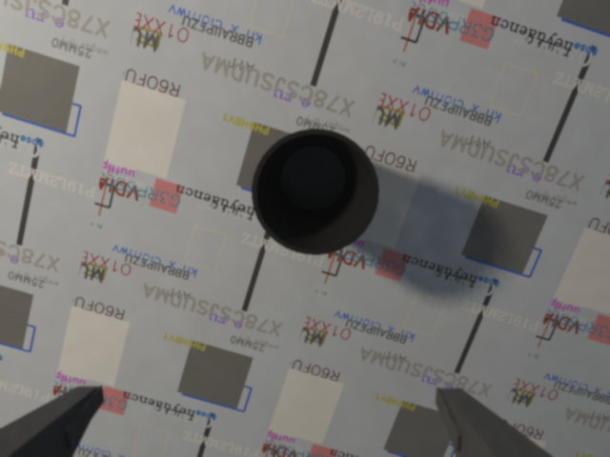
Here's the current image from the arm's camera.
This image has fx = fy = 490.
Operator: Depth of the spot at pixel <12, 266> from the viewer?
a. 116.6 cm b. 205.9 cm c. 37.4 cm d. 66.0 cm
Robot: c
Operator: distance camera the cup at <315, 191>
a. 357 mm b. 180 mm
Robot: a
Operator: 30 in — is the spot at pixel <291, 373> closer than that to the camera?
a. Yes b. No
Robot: a
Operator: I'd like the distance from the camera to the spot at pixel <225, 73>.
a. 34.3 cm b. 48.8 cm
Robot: a
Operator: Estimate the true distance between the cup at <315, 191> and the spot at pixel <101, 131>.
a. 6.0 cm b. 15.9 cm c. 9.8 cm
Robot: b
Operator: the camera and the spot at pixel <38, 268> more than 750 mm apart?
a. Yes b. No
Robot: b
